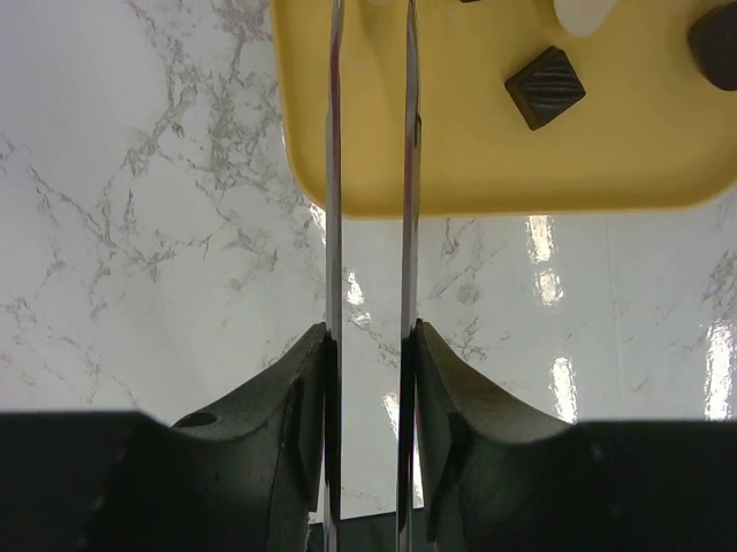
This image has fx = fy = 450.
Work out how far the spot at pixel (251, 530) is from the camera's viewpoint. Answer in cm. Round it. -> 6
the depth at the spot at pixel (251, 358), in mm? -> 284
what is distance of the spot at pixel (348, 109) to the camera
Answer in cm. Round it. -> 22
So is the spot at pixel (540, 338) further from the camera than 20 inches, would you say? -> No.
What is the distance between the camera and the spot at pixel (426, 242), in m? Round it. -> 0.25
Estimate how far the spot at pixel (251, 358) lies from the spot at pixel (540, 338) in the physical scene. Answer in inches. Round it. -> 7
